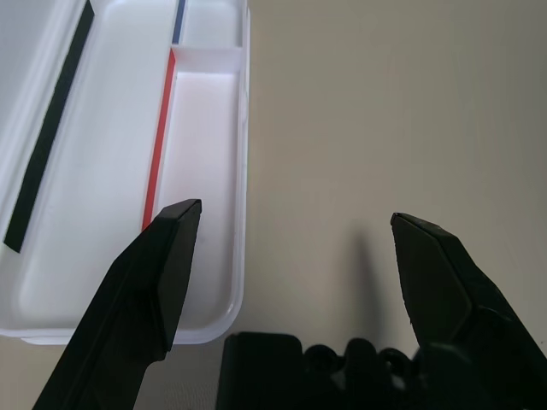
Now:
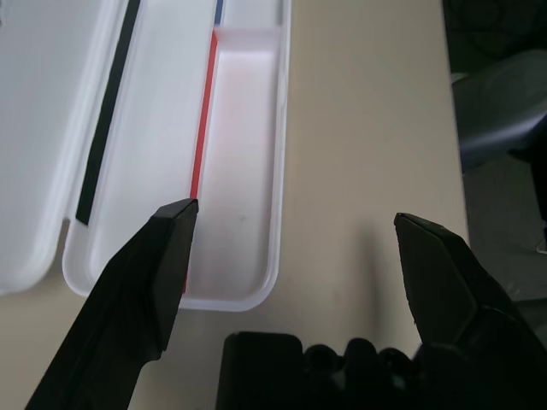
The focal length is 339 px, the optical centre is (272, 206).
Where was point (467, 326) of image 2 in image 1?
on the gripper
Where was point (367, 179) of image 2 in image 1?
hidden
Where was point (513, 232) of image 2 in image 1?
hidden
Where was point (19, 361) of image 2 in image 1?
[12, 395]
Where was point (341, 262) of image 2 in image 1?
hidden
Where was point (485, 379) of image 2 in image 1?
on the gripper
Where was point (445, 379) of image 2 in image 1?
on the gripper
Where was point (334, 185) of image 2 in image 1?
hidden
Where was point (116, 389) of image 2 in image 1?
on the gripper
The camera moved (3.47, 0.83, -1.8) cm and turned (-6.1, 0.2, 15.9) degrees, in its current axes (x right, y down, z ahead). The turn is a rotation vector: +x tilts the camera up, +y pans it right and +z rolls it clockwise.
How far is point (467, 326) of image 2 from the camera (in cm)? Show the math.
Match in image 1: it moves with the camera, so can't triangulate
Depth by eye ≈ 7.6 cm
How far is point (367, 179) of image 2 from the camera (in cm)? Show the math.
Match in image 1: hidden, so can't triangulate
Depth by eye ≈ 15.0 cm
